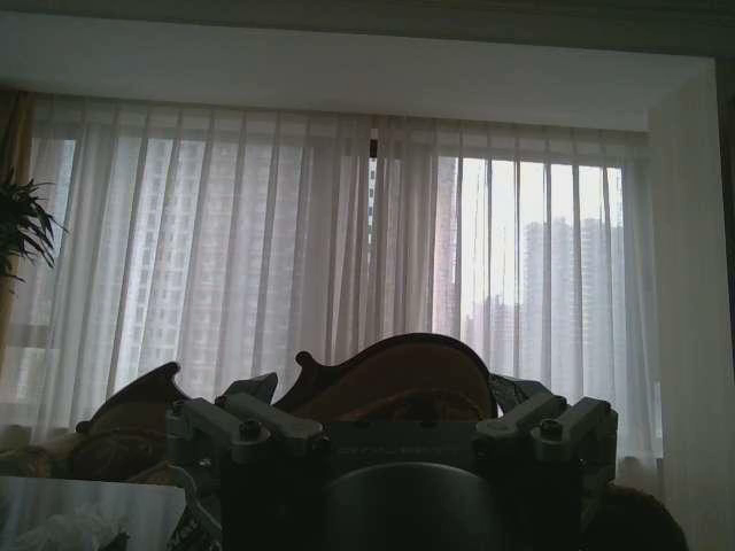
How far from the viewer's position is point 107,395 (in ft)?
7.774

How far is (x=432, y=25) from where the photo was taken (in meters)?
1.759

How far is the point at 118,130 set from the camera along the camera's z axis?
8.585ft

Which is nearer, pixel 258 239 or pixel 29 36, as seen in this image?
pixel 29 36

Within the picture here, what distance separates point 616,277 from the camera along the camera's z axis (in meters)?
2.576

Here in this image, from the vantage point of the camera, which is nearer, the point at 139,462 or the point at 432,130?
the point at 139,462

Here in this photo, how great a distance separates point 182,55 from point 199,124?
65.4 cm

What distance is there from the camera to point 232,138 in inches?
103.25

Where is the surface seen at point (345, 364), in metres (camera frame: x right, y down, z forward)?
(-0.079, 0.358, 1.883)

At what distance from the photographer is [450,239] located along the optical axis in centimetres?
259.8

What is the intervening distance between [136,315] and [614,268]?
271.6cm

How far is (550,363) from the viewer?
2.486 metres

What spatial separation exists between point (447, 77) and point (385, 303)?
46.99 inches

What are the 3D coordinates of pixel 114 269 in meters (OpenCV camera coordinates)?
(-1.399, -0.055, 2.500)

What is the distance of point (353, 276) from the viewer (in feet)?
8.303

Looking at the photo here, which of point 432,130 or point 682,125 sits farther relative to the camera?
point 432,130

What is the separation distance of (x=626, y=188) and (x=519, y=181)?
2.117 feet

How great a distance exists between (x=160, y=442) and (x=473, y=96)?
80.98 inches

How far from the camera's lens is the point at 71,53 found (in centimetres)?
201.8

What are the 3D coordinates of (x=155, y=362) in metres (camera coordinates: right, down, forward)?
(-1.127, 0.451, 2.418)

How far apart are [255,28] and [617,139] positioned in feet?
7.171
